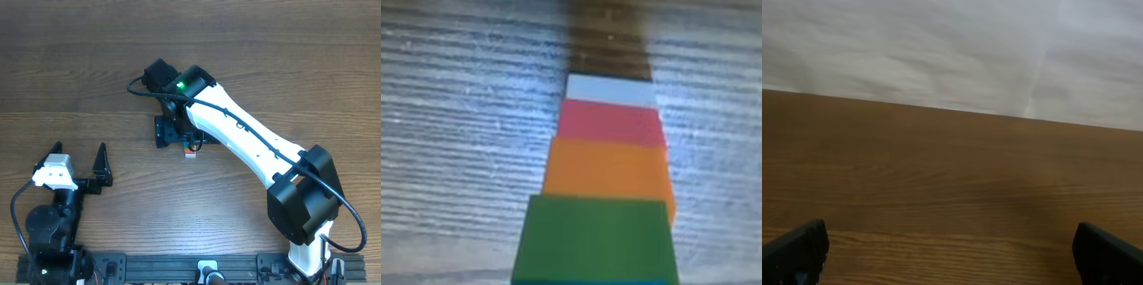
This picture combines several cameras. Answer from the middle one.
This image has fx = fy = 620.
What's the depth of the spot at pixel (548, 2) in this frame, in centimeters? around 17.8 centimeters
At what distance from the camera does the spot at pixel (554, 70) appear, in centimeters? around 18.5 centimeters
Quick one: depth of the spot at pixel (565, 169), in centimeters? around 12.4 centimeters
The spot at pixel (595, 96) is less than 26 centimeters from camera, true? yes
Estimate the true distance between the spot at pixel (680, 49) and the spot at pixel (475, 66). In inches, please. around 2.4 inches
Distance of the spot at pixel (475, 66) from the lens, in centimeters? around 18.6 centimeters
